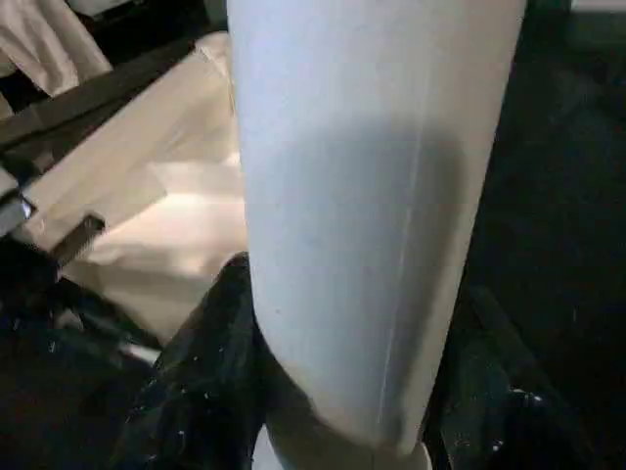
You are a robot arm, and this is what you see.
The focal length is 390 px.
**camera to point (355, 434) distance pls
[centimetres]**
7.0

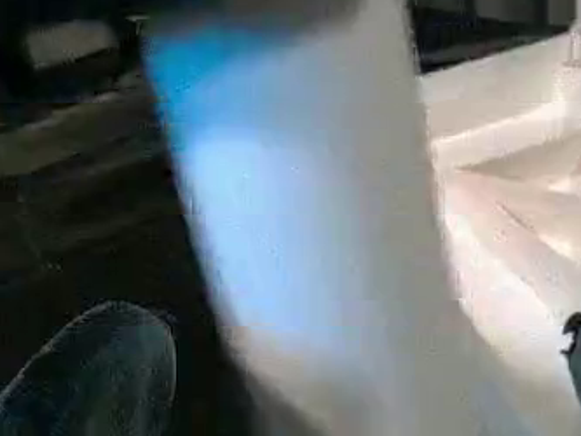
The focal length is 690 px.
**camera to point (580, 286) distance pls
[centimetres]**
31.2

